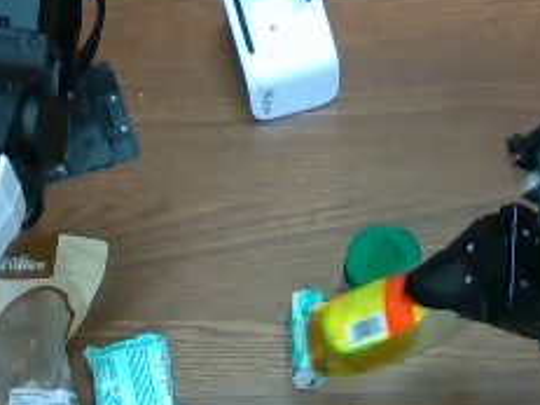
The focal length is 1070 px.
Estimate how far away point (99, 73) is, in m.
0.73
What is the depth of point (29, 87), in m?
0.52
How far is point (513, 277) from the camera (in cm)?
63.2
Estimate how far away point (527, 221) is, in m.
0.65
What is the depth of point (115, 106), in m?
0.72
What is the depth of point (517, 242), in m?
0.64
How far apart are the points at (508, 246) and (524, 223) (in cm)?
2.2
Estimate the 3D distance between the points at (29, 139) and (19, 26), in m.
0.08
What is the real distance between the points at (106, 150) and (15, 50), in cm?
14.2
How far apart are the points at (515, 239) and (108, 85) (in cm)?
29.7
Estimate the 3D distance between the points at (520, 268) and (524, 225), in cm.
2.9
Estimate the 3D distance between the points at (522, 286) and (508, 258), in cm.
1.9
